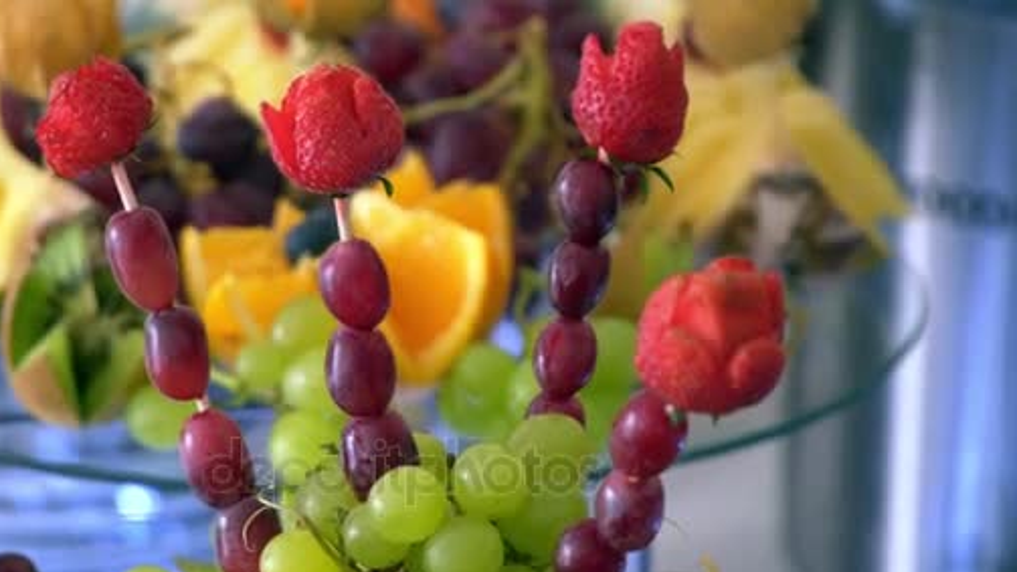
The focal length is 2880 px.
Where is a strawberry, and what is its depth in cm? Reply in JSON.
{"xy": [334, 130], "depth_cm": 62.3}
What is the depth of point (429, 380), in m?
0.94
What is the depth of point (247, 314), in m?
0.94
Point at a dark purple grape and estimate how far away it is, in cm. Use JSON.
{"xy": [142, 257], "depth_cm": 64.6}
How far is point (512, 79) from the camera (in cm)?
105.2
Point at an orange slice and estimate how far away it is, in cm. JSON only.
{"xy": [425, 283], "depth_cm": 94.5}
